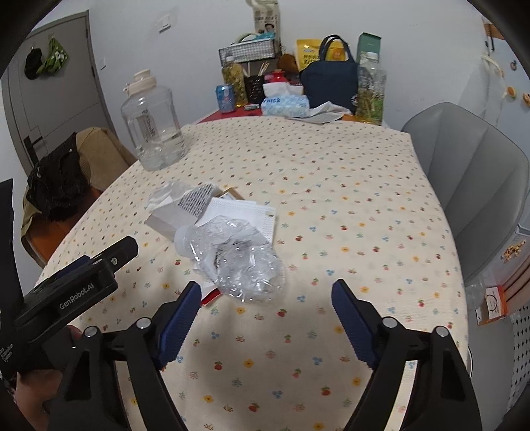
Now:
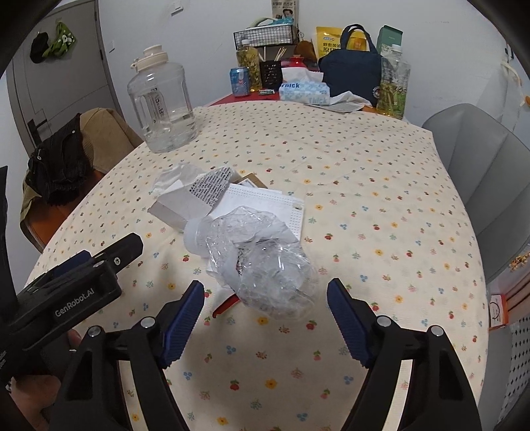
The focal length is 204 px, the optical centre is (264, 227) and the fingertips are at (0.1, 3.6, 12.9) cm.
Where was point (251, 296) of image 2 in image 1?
[227, 287]
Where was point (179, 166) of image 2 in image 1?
[170, 183]
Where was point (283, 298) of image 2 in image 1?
[254, 289]
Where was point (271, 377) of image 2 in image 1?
[249, 358]
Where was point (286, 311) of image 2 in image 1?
[257, 299]
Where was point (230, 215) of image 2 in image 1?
[209, 223]
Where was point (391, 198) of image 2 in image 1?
[360, 201]
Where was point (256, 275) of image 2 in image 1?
[231, 269]
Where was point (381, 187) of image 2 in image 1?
[351, 191]
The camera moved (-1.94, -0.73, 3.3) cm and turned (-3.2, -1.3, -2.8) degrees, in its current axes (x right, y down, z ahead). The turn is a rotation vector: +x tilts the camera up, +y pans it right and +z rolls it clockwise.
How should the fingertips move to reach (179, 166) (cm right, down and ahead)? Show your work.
Match in image 1: (170, 183)
Lens distortion: small
Corrected for the turn = (170, 183) rotated by (3.2, 1.3, 2.8) degrees = (177, 167)
Shift in x = 177 - 179 = -2 px, too small to triangulate
Depth by eye ≈ 21.4 cm
Right of the camera ≈ -9.9 cm
Down from the camera ≈ -7.1 cm
From the fingertips = (right, down, depth) - fingertips = (-9.9, -7.1, 21.4) - (0.1, 3.6, 12.9) = (-10.0, -10.7, 8.5) cm
Between the fingers? no
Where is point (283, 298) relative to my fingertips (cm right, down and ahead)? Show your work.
Match in image 1: (254, 289)
Lens distortion: small
Corrected for the turn = (254, 289) rotated by (3.2, 1.3, 2.8) degrees = (256, 276)
Shift in x = 256 - 283 = -27 px
Pixels from centre = 256 - 264 = -8 px
Depth = (focal length · move right - pixels from centre · move ahead) / shift = (204 · (-1.94) - (-8) · 3.3) / (-27) = (-395.76 - (-26.4)) / (-27) = -369.36 / (-27) = 13.7 cm
Right of the camera ≈ 1.3 cm
Down from the camera ≈ 5.0 cm
From the fingertips = (right, down, depth) - fingertips = (1.3, 5.0, 13.7) - (0.1, 3.6, 12.9) = (1.2, 1.4, 0.8) cm
Between the fingers? maybe
